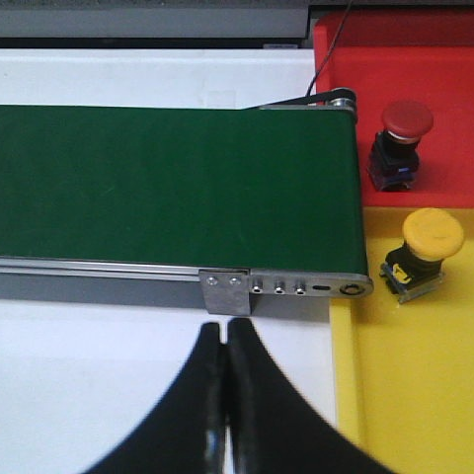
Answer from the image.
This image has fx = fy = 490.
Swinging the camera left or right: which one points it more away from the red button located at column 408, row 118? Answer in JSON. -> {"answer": "left"}
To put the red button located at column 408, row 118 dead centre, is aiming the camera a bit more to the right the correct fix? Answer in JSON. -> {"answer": "yes"}
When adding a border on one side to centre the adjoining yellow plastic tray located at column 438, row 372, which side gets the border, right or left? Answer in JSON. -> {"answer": "right"}
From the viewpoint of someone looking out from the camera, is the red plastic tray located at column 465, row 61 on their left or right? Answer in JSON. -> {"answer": "right"}
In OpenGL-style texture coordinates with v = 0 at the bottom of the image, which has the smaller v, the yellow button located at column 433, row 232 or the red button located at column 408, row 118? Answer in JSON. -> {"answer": "the yellow button"}
